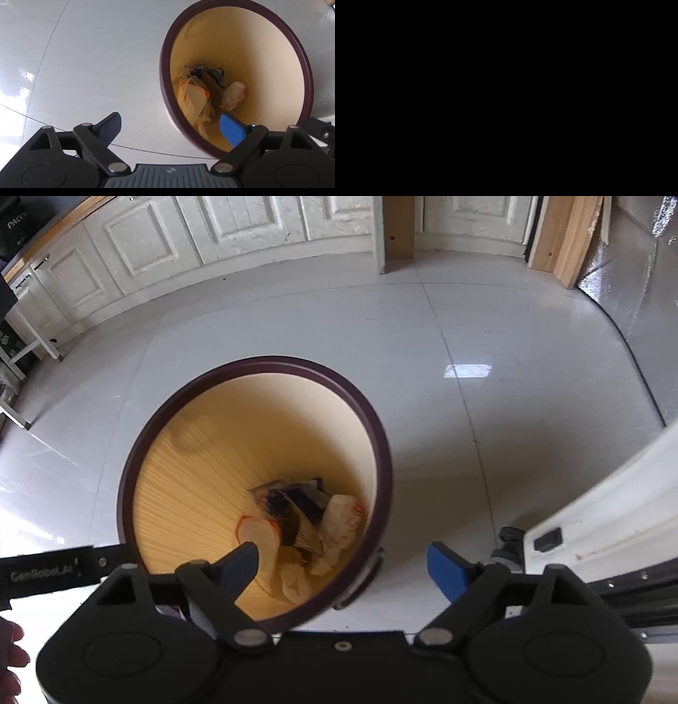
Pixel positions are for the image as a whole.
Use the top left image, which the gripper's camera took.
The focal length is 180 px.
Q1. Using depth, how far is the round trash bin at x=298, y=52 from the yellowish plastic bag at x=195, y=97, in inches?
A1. About 8.8 inches.

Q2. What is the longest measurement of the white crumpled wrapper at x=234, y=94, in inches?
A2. Approximately 3.2 inches.

